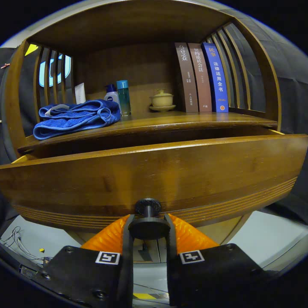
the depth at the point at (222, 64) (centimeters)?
28.3 centimeters.

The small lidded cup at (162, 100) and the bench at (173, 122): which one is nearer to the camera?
The bench.

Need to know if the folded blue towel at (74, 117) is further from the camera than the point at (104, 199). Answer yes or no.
Yes.

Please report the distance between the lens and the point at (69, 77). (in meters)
0.383 meters.

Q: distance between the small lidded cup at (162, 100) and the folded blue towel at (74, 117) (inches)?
10.8 inches.

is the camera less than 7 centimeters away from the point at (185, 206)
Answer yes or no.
No.

